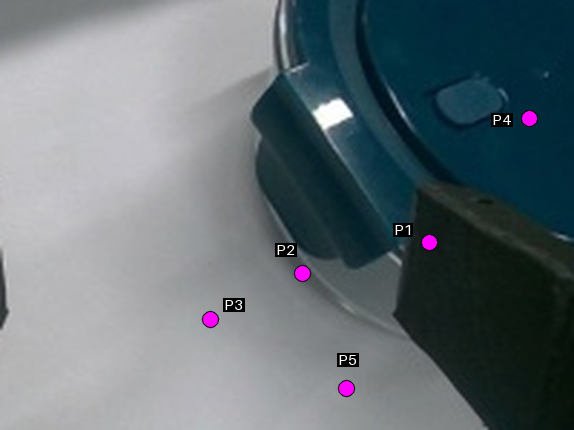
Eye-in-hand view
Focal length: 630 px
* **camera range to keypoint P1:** 10.5 centimeters
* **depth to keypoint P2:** 21.0 centimeters
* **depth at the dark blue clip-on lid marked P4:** 17.9 centimeters
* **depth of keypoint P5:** 19.6 centimeters
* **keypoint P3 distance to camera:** 18.8 centimeters
